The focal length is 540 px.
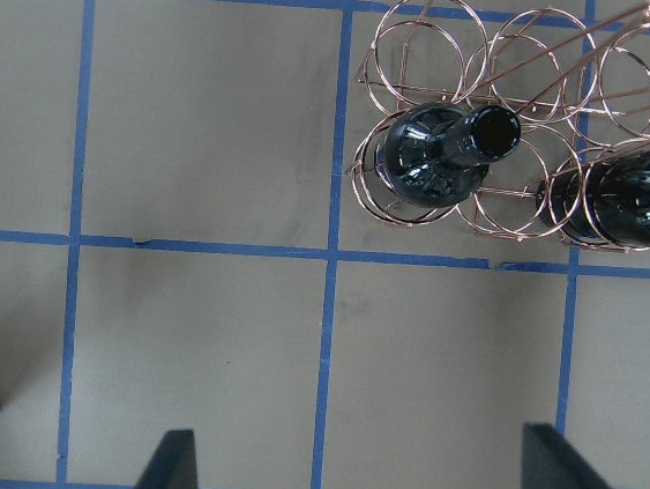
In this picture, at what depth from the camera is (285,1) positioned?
50.3cm

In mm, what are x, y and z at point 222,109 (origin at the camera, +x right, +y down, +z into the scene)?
(-97, -127, 504)

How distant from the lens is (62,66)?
494 millimetres

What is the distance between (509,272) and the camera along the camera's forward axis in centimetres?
52.8

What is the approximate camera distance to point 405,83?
1.685ft

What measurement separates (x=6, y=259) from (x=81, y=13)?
9.47 inches

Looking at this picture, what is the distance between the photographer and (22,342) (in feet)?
1.65

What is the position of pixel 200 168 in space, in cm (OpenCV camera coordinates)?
(-11.8, -7.2, 50.6)

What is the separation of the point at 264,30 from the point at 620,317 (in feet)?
1.46

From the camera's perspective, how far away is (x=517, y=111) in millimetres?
488

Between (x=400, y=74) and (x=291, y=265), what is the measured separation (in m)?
0.21

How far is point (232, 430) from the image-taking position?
519 millimetres

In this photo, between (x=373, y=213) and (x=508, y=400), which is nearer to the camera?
(x=373, y=213)

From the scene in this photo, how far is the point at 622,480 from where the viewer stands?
54.4 centimetres

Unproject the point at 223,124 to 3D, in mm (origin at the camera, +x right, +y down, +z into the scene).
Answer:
(-96, -113, 505)

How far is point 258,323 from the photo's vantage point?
51.6 cm

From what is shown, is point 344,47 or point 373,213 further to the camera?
point 344,47

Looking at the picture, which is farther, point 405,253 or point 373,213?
point 405,253

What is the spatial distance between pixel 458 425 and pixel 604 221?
9.58 inches

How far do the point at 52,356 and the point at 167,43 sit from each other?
1.034ft

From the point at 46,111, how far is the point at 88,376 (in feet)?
0.83
